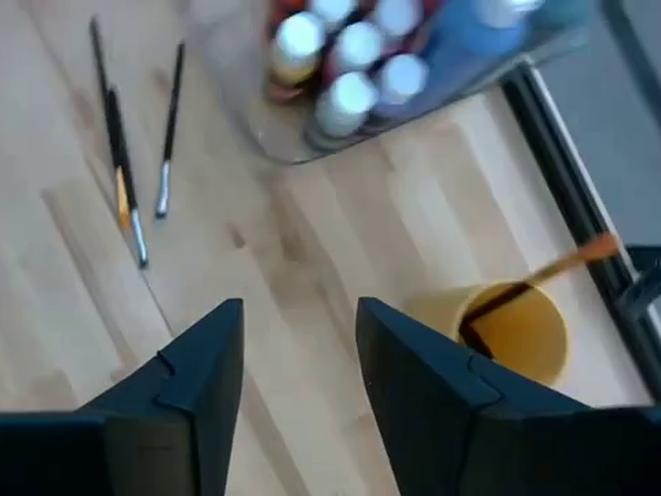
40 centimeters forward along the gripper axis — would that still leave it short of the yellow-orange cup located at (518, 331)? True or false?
false
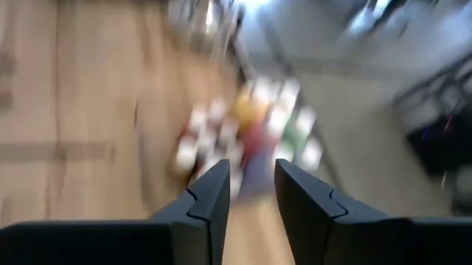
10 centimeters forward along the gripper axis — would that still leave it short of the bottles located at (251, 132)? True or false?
true
